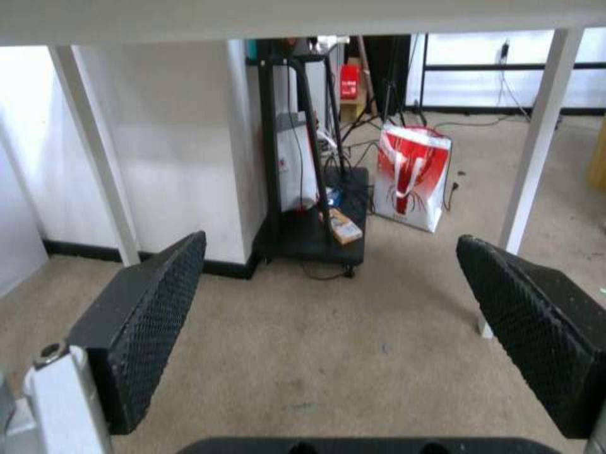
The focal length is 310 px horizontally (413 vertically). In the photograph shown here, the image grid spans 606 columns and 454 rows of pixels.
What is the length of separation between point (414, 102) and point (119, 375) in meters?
2.91

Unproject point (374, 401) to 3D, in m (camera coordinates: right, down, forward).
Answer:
(0.181, 0.320, 0.755)

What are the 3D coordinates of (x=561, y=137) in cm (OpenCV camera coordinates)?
(181.5, -48.7, 209.7)

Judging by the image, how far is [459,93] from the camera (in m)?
2.57

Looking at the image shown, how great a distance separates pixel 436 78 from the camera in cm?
257.0

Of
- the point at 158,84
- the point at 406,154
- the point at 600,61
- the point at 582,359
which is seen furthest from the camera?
the point at 600,61

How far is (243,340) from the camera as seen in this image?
36.03 inches

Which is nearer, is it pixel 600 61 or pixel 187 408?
pixel 187 408

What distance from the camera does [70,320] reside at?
100.8 cm

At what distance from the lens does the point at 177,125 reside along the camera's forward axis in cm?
94.8

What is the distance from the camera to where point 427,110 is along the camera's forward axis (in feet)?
8.81

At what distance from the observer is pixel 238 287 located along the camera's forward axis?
1090mm

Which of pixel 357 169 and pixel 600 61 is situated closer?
pixel 357 169

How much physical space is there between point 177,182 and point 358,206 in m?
0.71

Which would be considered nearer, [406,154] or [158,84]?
[158,84]

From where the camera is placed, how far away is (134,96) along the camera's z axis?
941mm

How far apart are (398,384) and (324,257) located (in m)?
0.41

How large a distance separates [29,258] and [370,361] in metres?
1.31

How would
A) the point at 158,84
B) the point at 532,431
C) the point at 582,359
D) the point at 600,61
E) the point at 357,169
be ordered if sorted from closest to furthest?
the point at 582,359, the point at 532,431, the point at 158,84, the point at 357,169, the point at 600,61

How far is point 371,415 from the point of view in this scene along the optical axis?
728 mm

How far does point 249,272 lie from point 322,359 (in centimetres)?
38.9

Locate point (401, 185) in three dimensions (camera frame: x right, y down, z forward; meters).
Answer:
(0.417, -0.137, 1.270)

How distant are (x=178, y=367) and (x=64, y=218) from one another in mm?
761
